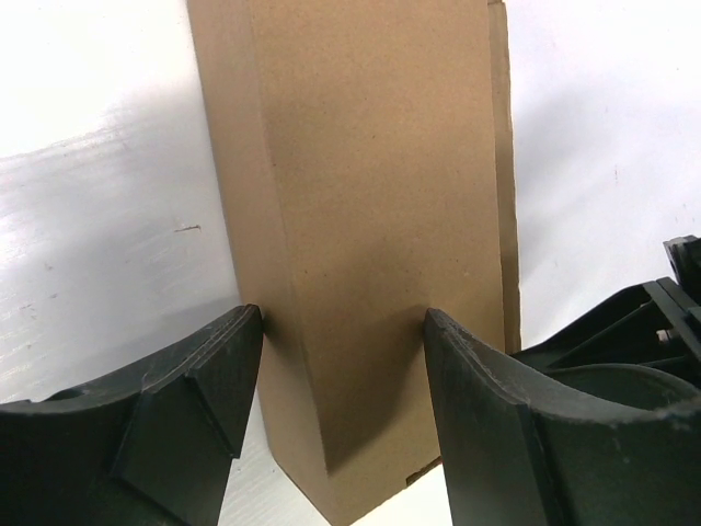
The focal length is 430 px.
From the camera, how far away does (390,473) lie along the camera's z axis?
156 mm

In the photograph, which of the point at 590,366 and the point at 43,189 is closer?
the point at 43,189

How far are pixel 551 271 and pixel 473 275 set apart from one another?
14.6 cm

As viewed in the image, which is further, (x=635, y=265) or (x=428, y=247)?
(x=635, y=265)

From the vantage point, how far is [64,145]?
0.130 meters

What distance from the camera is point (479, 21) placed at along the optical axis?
149 millimetres

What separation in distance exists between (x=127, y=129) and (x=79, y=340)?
2.77 inches

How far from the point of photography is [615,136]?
30.7 cm

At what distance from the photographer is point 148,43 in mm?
139

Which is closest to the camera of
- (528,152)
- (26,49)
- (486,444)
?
(486,444)

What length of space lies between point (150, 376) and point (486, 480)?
0.067 meters

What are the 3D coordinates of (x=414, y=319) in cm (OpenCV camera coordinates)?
(2.2, 2.0, 15.2)

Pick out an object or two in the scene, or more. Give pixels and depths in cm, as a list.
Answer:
- paper box (372, 219): 13.5 cm

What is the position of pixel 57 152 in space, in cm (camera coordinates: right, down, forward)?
(-8.9, -3.3, 12.9)

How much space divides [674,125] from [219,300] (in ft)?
1.327

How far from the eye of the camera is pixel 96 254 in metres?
0.138

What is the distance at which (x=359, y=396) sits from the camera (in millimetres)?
143

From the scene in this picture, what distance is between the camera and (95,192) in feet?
0.445
